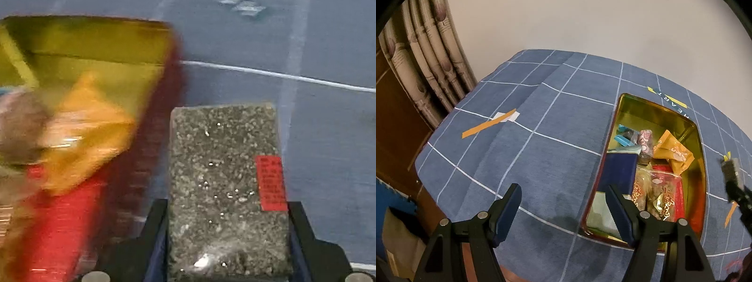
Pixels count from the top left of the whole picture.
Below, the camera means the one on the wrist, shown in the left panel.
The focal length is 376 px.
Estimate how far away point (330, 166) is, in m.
0.221
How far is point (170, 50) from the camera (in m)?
0.224
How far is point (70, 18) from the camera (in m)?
0.257
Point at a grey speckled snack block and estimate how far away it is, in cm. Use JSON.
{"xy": [227, 188], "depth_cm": 10.7}
